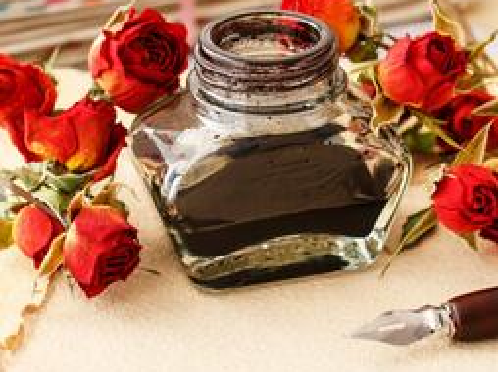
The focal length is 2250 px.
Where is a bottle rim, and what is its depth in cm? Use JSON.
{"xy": [263, 55], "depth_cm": 49.8}
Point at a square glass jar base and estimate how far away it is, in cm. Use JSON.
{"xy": [281, 261], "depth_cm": 50.2}
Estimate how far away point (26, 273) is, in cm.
50.9
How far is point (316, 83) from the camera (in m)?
0.49
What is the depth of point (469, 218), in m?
0.50
